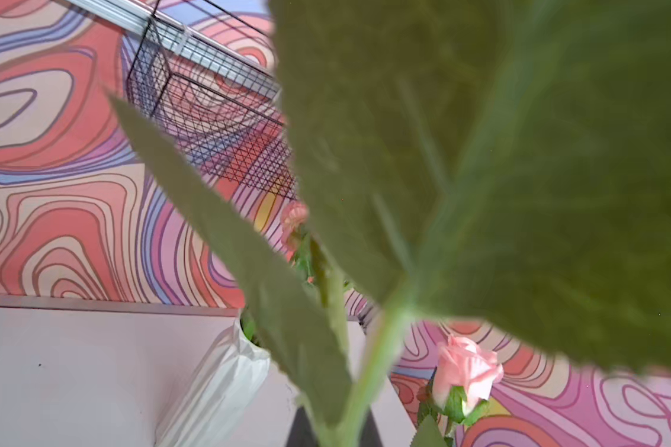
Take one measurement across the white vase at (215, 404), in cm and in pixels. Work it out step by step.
Real span ≈ 7.7 cm
Opposite edges: (188, 386), (239, 420)
Apparent span = √((239 - 188)² + (420 - 386)²) = 61 px
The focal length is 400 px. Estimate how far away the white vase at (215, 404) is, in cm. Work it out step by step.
Distance = focal length · real span / apparent span = 400 · 7.7 / 61 = 50.5 cm
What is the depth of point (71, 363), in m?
0.573
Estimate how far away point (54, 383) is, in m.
0.541
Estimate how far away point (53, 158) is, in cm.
54.4
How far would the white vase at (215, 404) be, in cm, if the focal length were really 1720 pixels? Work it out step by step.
Distance = focal length · real span / apparent span = 1720 · 7.7 / 61 = 217.1 cm
